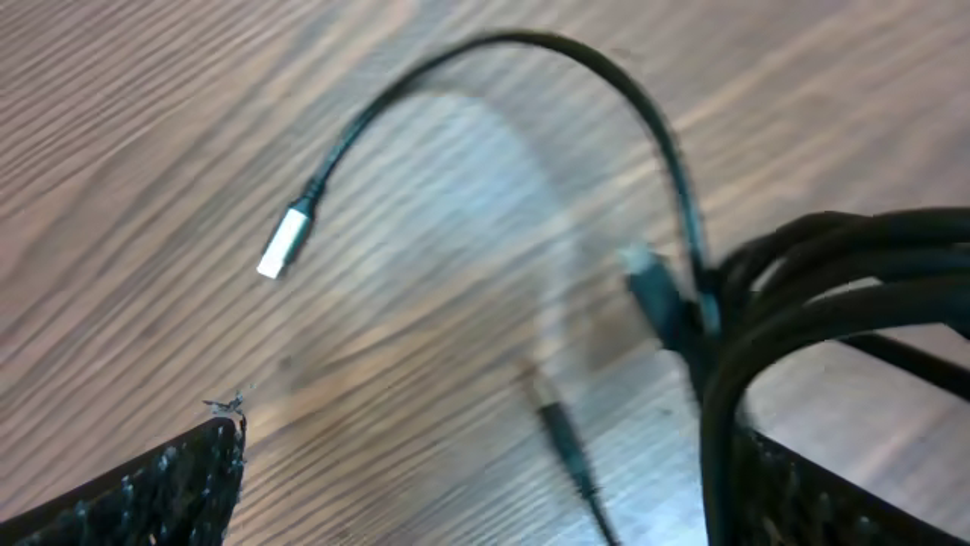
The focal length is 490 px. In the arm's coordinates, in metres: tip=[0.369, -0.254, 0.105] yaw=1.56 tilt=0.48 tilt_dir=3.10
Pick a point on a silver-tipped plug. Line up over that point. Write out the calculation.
Silver-tipped plug: at (291, 232)
Where the gripper would land: (479, 360)
Offset right in the picture ≈ -0.079 m
Offset up in the picture ≈ 0.051 m
Picture right, in the arm's axes = (cos(yaw), sin(yaw)) = (cos(1.56), sin(1.56)) = (0.011, 1.000)
Picture up, in the arm's axes = (-sin(yaw), cos(yaw)) = (-1.000, 0.011)
Move = offset right * picture right + offset up * picture up = -0.079 * (0.011, 1.000) + 0.051 * (-1.000, 0.011) = (-0.052, -0.078) m
Goal = tip + move = (0.369, -0.254) + (-0.052, -0.078) = (0.317, -0.332) m
Distance to move = sqrt((-0.052)^2 + (-0.078)^2) = 0.094 m
Lined up to begin with (within 0.02 m)? 0.094 >= 0.02, so no
